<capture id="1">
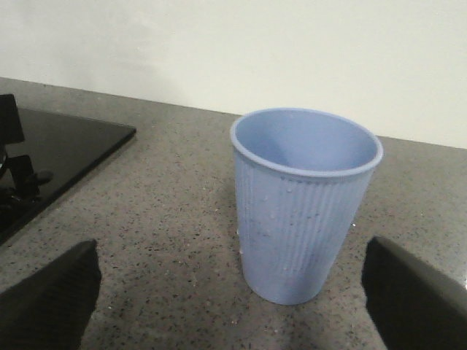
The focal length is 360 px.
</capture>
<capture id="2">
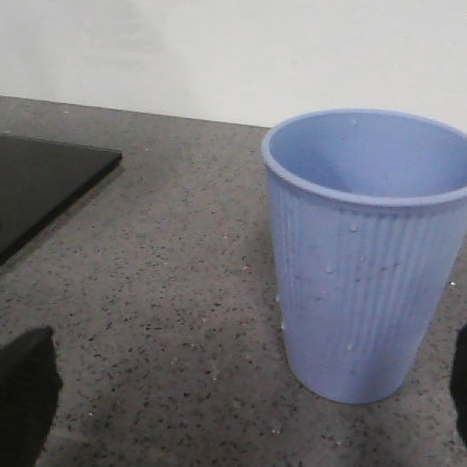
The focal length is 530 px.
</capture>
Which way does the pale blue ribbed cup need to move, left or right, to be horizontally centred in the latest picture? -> left
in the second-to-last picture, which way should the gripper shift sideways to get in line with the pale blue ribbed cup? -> right
